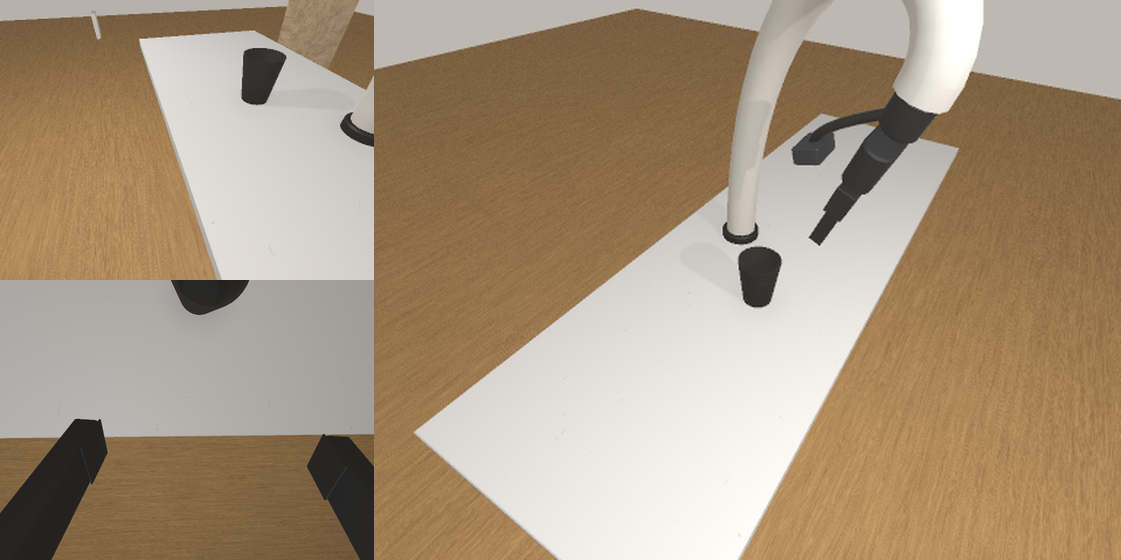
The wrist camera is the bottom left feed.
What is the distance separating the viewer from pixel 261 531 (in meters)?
1.212

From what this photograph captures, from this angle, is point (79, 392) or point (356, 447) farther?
point (79, 392)

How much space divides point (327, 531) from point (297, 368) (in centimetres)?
125.9

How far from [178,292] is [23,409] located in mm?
304

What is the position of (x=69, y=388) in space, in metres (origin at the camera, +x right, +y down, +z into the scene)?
(-0.184, -0.050, 0.353)

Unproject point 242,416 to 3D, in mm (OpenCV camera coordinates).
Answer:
(93, -5, 380)

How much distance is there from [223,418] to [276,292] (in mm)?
205

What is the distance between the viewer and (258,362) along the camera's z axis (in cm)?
35.8

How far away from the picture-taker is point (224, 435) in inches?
15.22

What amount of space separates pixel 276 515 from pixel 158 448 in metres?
0.720

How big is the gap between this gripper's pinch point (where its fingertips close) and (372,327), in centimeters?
40.3

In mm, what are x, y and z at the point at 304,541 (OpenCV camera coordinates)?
(647, 667, 1244)

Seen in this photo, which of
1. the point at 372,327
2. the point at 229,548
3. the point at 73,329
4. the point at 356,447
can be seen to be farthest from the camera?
the point at 229,548

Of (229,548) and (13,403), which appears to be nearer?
(13,403)

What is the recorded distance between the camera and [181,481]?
43.73 inches

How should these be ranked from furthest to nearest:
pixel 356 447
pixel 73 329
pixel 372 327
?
1. pixel 372 327
2. pixel 73 329
3. pixel 356 447

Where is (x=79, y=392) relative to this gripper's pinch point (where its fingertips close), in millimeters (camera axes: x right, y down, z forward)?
(-180, -55, 248)

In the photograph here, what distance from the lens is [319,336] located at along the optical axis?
1.159 ft

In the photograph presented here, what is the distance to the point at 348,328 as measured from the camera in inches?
13.87

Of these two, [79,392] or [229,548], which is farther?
[229,548]

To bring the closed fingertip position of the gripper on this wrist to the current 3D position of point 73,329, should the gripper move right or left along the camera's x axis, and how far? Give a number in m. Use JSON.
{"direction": "left", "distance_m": 0.177}

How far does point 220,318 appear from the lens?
33.9cm

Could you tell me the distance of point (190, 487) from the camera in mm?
1122

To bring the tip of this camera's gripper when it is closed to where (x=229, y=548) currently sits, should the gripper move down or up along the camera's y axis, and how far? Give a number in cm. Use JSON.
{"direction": "down", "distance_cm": 68.9}

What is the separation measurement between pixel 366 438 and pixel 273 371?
1.058 metres

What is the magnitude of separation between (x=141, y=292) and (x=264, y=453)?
0.953 metres

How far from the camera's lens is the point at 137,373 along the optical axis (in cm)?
35.3
